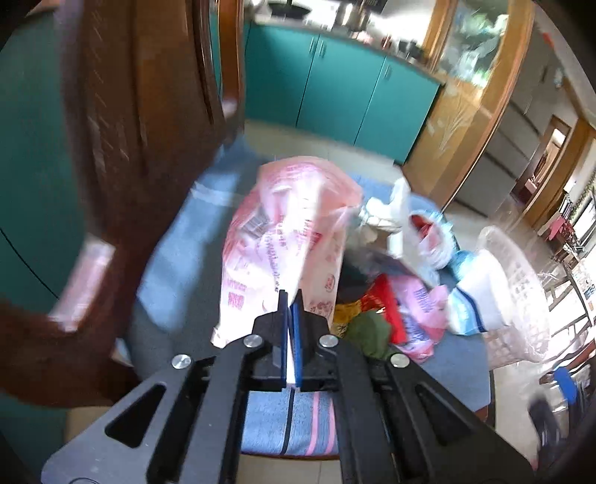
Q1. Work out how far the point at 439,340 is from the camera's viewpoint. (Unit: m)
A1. ~0.168 meters

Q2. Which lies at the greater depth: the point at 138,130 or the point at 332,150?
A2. the point at 332,150

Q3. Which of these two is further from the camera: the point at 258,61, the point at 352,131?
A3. the point at 352,131

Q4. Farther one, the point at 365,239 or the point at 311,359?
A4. the point at 365,239

